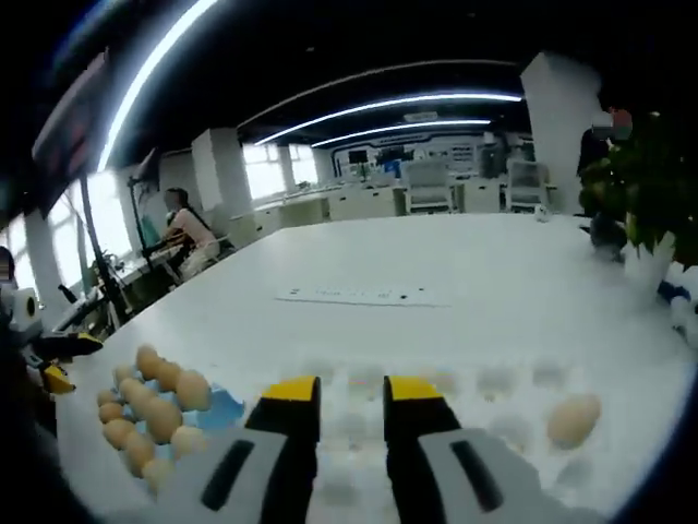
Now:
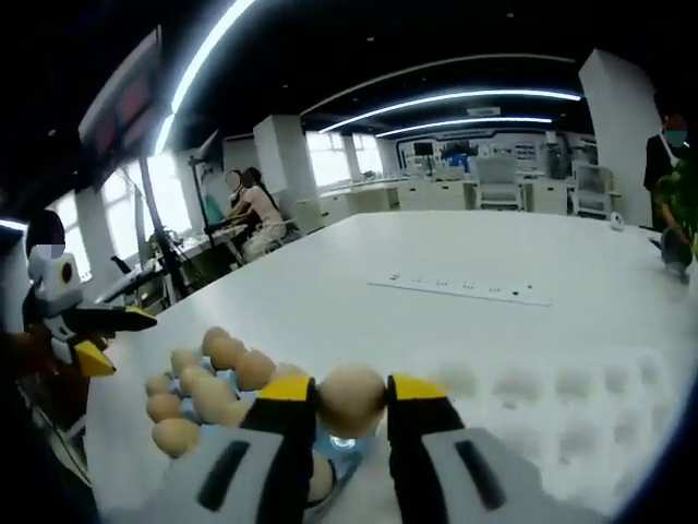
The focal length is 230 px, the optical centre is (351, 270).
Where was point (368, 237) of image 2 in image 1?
[284, 253]
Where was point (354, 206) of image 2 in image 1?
[286, 219]
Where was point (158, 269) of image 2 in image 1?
[100, 297]
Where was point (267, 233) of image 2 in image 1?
[203, 252]
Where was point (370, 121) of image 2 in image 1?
[306, 131]
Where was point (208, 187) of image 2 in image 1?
[145, 207]
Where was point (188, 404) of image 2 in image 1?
[128, 410]
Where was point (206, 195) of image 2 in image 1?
[143, 217]
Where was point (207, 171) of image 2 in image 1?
[144, 191]
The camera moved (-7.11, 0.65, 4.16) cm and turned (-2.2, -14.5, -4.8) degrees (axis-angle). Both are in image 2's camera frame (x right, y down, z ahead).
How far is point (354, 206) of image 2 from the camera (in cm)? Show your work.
In image 1: (286, 219)
Lens distortion: small
With the camera's turn undone = (286, 219) rotated by (2.2, 14.5, 4.8) degrees = (350, 209)
Disparity in x = 350 - 354 = -4 px, too small to triangulate
Depth ~ 315.4 cm
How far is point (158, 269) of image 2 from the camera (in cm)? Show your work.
In image 1: (100, 297)
Lens distortion: too large to triangulate
Depth ~ 53.0 cm
